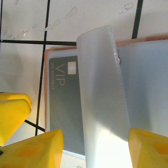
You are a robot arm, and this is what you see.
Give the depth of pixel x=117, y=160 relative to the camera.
approximately 95 millimetres
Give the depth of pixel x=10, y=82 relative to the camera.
approximately 200 millimetres
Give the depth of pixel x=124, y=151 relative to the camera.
approximately 93 millimetres
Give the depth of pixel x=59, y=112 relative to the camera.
approximately 132 millimetres
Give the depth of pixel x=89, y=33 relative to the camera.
approximately 98 millimetres
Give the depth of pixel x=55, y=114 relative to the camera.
approximately 135 millimetres
